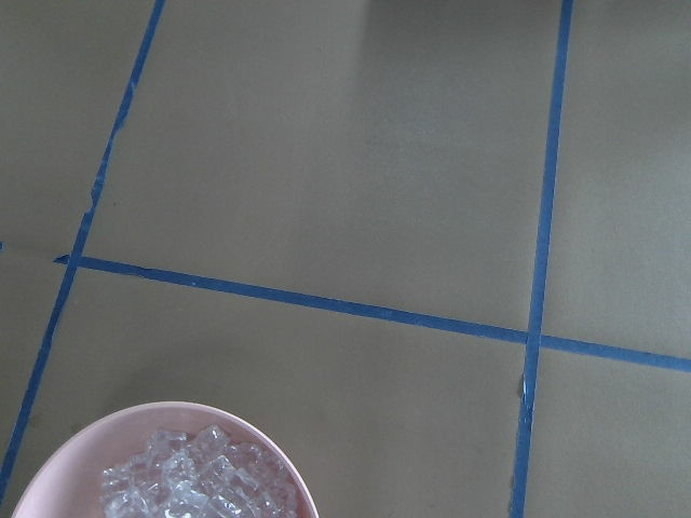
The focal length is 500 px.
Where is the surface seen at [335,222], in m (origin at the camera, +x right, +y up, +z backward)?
(-0.010, 0.030, -0.440)

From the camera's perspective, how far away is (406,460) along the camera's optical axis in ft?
1.273

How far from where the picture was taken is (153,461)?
35.9cm

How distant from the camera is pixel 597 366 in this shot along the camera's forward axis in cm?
39.7

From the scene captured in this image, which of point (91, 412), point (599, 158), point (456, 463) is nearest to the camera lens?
point (456, 463)

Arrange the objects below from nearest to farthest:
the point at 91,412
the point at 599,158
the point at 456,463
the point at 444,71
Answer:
the point at 456,463 → the point at 91,412 → the point at 599,158 → the point at 444,71

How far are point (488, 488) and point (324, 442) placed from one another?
13.0cm

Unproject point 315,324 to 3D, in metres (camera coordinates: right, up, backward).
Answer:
(-0.026, -0.056, -0.419)

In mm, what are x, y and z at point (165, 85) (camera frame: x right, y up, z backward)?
(-176, 167, -485)

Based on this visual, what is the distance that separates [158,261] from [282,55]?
0.754 feet

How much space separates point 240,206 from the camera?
1.473 feet

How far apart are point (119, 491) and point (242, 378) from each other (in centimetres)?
11.6

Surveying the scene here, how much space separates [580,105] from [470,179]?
125mm

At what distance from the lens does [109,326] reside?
42.9cm

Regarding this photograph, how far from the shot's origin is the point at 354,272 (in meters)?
0.428

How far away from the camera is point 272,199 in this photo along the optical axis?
44.9 cm

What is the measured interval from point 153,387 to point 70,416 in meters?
0.072

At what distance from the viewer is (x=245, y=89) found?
47.9cm

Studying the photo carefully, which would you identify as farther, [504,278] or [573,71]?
[573,71]

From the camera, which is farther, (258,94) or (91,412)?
(258,94)

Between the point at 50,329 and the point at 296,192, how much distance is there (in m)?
0.244

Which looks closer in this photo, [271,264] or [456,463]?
[456,463]

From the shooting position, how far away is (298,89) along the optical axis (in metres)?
0.475
